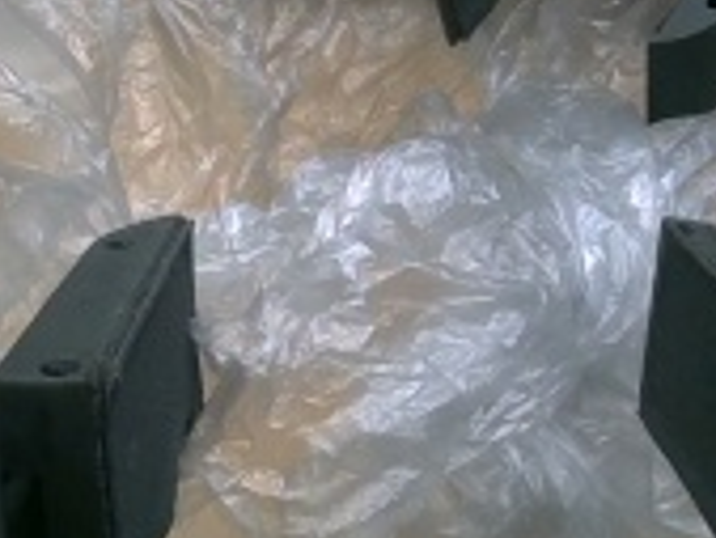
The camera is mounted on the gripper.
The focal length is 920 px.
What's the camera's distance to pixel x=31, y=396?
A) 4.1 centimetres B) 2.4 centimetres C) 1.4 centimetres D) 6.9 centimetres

D

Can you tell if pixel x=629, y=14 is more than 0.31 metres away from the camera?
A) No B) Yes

A

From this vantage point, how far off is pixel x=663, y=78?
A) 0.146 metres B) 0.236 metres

A

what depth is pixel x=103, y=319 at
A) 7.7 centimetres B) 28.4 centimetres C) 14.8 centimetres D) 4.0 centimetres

A

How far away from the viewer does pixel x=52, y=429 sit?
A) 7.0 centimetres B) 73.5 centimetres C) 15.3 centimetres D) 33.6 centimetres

A

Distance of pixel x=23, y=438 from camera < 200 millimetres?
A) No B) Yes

B

